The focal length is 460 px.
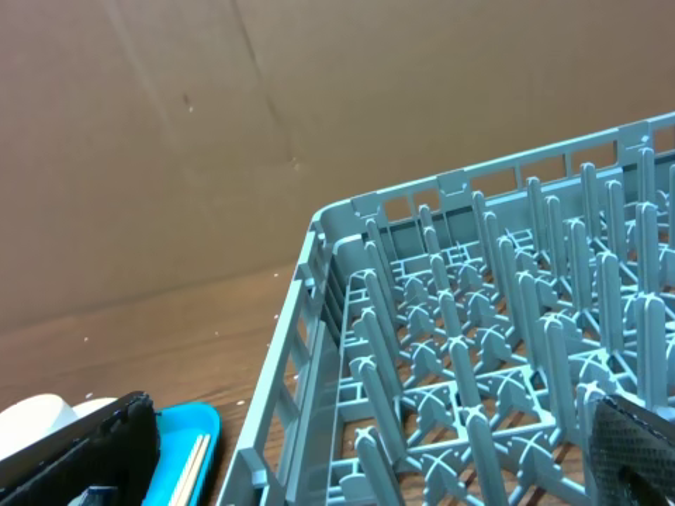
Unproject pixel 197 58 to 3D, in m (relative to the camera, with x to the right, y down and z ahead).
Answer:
(-0.166, -0.233, 0.555)

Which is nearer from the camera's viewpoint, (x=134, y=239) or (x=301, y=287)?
(x=301, y=287)

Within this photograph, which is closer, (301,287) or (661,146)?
(301,287)

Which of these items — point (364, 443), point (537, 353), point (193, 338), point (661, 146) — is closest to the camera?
point (364, 443)

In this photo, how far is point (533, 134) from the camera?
0.550 meters

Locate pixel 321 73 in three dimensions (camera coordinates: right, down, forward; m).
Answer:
(-0.018, -0.215, 0.549)

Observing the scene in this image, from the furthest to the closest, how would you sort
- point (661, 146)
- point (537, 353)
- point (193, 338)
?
point (193, 338) → point (661, 146) → point (537, 353)

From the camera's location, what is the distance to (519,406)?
0.304 m

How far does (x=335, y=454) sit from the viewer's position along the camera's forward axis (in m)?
0.316

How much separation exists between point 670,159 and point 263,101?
18.17 inches

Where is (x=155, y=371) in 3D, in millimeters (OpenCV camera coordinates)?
(-200, 131, 520)

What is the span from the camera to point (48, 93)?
1.953 ft

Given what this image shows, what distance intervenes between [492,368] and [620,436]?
28.8 cm

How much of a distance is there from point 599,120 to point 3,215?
823mm

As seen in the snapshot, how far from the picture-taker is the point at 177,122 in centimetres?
59.5

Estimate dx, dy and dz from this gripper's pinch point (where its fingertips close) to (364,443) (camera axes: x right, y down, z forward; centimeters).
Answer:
(0.6, 5.5, 12.0)

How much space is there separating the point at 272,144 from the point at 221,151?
2.67 inches

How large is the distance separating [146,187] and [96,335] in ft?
0.722

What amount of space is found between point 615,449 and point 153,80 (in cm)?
61.4

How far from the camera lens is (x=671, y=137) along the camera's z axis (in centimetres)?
45.9

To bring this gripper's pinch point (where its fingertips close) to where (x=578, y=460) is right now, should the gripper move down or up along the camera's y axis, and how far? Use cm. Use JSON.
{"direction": "down", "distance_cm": 9.1}

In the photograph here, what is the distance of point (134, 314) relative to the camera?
68.7 centimetres

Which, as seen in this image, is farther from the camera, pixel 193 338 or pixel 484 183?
pixel 193 338

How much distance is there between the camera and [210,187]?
0.631m

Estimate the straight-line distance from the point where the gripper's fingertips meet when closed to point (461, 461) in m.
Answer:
0.209

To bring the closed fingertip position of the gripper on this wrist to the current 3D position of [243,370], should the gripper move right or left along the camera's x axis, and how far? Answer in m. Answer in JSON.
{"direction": "left", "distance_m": 0.100}

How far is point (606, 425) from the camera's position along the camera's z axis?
86 millimetres
